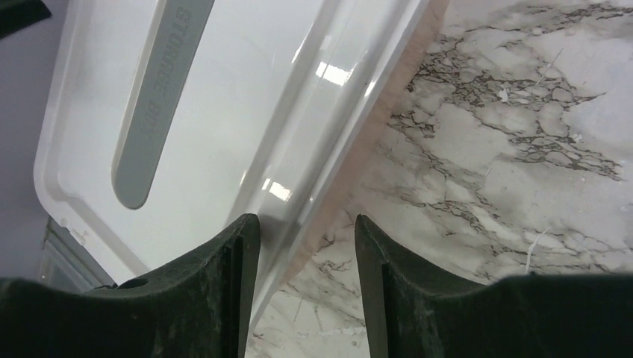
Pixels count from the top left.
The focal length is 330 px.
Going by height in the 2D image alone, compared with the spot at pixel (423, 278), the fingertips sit higher.
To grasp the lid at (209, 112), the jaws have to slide left.
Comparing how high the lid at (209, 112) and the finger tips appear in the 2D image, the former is higher.
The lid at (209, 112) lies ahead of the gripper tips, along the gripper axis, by 5 cm.
